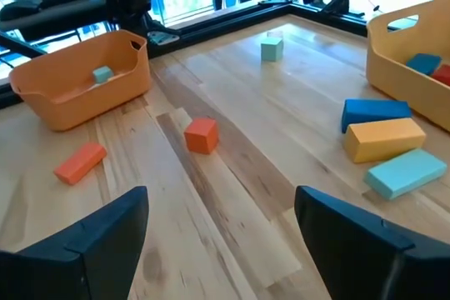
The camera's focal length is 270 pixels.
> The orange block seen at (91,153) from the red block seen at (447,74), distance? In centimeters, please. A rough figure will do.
Around 45 cm.
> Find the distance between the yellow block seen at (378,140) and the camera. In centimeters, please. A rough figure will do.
26 cm or so.
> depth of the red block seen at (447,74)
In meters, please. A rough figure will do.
Approximately 0.33 m.
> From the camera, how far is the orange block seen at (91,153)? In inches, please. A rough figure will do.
The camera is 13 in from the orange block seen at (91,153).
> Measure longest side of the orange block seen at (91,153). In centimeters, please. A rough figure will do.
It's 6 cm long.
